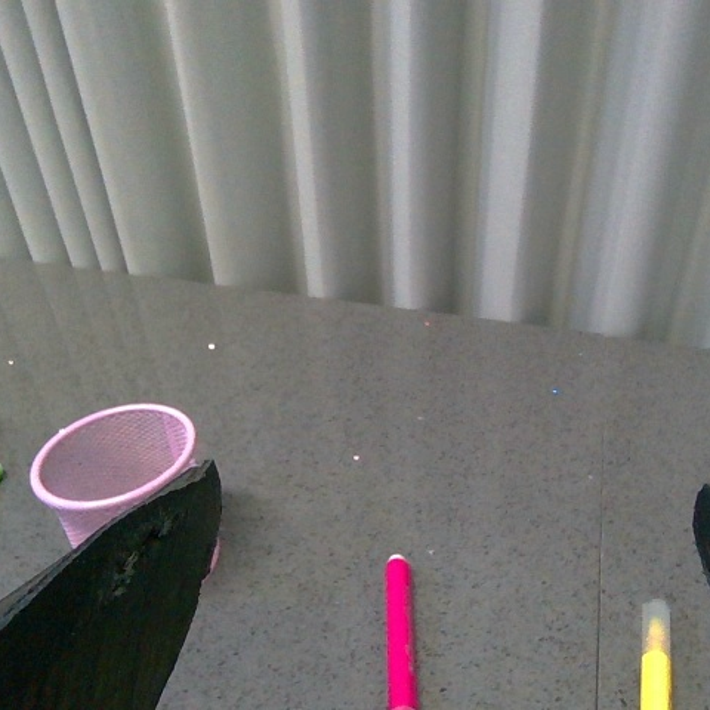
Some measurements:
Q: Should the gripper head right in the camera's view if it wants to get sideways closer to the yellow marker at pixel [656, 613]?
Options: yes | no
A: yes
Q: If a cursor that belongs on the yellow marker at pixel [656, 613] sat on the pink pen at pixel [403, 688] instead, which way would it be off, right or left?
Options: right | left
A: left
